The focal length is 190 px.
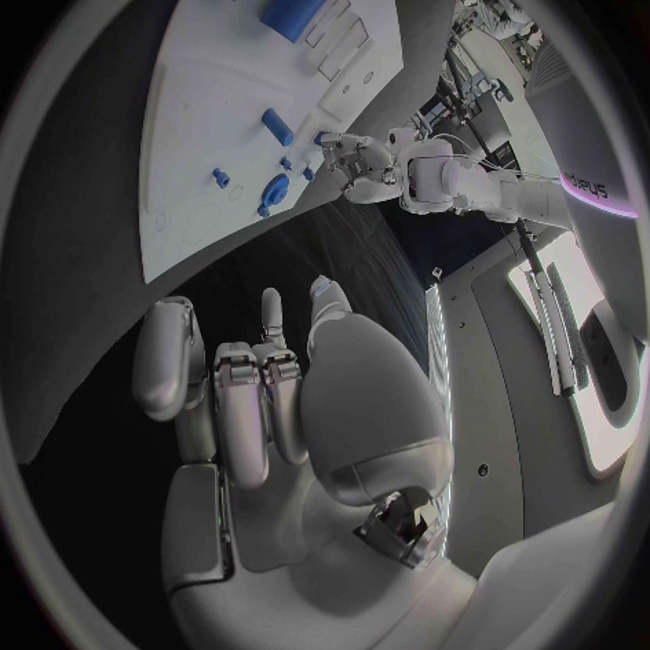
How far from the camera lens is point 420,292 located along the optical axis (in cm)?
277.6

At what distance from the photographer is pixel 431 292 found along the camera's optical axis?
283.2cm

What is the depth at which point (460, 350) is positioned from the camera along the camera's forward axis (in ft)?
5.474

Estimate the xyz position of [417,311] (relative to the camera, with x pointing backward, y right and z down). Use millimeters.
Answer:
(-2266, 1224, -138)

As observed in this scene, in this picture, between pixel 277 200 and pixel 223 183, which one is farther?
pixel 277 200

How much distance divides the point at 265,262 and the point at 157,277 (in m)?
0.556

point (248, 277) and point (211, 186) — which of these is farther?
point (248, 277)

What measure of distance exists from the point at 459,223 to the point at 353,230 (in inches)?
82.01

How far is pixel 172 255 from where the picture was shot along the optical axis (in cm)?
19.7

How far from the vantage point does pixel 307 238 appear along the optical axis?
1018mm

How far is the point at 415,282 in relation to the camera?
2701mm

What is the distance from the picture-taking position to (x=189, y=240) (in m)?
0.209

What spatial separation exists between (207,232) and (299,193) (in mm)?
265

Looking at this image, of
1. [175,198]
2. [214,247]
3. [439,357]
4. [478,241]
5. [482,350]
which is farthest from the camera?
[478,241]

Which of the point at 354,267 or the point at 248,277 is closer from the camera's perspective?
the point at 248,277

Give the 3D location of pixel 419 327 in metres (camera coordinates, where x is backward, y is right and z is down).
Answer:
(-2.111, 1.159, 0.020)

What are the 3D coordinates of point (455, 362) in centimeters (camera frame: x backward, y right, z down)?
(-164.2, 135.4, 31.4)

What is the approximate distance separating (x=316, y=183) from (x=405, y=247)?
283.6 centimetres

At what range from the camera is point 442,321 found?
2.184m

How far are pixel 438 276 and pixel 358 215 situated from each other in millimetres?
1818

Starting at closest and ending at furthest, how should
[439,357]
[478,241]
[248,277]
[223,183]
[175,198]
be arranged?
[175,198] → [223,183] → [248,277] → [439,357] → [478,241]

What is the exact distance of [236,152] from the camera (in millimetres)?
154

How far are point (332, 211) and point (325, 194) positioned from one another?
893 millimetres
